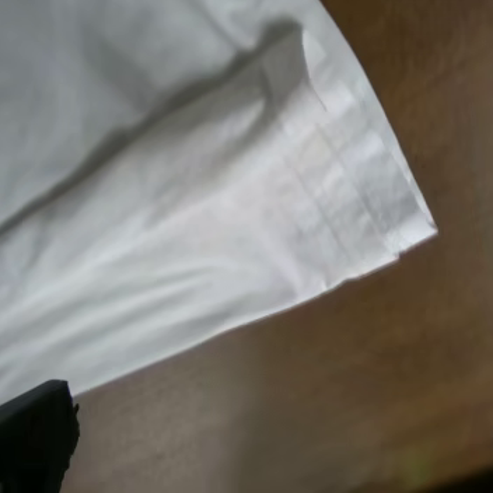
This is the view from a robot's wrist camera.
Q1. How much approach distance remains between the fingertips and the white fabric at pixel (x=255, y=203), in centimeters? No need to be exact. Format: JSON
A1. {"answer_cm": 15}

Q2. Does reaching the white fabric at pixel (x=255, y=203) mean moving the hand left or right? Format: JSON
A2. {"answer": "left"}

